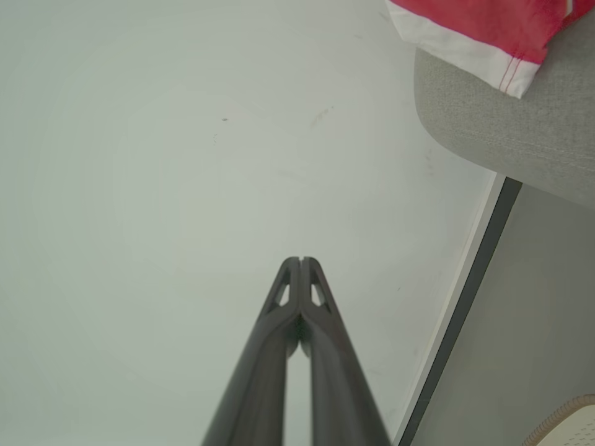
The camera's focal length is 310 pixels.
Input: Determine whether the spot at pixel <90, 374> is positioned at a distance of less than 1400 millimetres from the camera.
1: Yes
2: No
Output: 1
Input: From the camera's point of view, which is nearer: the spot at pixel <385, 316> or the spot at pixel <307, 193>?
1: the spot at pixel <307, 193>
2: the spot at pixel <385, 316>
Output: 1
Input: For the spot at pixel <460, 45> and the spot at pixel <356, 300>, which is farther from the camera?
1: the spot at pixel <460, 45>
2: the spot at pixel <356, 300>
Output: 2
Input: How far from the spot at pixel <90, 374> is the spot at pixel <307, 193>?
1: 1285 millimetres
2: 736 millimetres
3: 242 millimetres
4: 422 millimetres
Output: 2
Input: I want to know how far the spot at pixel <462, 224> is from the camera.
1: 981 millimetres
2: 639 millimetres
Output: 2
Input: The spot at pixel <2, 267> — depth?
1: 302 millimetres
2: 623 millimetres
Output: 2
